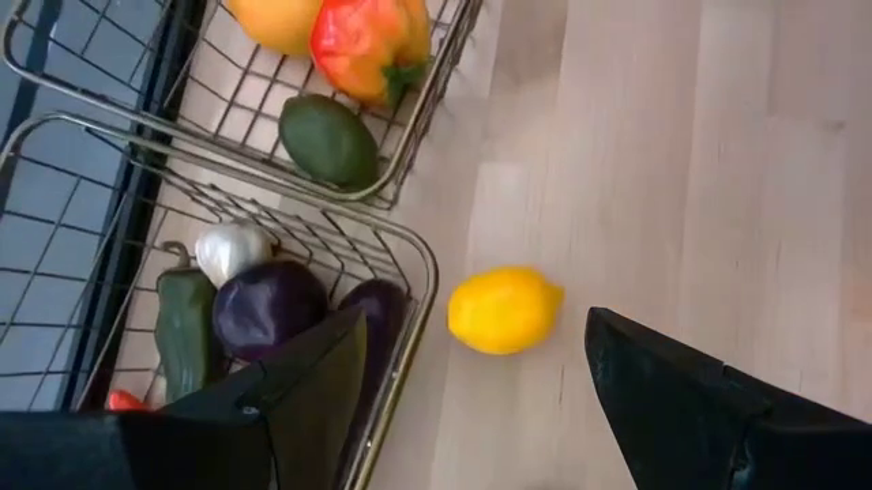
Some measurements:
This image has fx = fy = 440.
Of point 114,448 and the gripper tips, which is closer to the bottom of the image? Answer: Point 114,448
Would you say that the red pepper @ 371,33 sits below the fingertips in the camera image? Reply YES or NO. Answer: NO
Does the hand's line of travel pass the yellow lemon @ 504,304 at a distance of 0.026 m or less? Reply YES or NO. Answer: NO
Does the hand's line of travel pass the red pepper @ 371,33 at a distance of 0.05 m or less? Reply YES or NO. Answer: NO
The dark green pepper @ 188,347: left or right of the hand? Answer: Left
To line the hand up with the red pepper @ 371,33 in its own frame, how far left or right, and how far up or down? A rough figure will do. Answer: Left: 5 cm; up: 9 cm
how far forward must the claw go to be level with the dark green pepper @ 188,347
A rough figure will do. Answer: 14 cm
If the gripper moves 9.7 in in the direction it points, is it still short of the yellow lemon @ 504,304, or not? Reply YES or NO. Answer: NO
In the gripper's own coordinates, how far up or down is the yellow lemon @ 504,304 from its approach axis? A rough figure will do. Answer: Down: 6 cm
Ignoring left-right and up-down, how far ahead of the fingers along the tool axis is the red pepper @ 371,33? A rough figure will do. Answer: 19 cm
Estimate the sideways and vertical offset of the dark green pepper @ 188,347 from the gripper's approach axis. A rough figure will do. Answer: Left: 17 cm; down: 10 cm
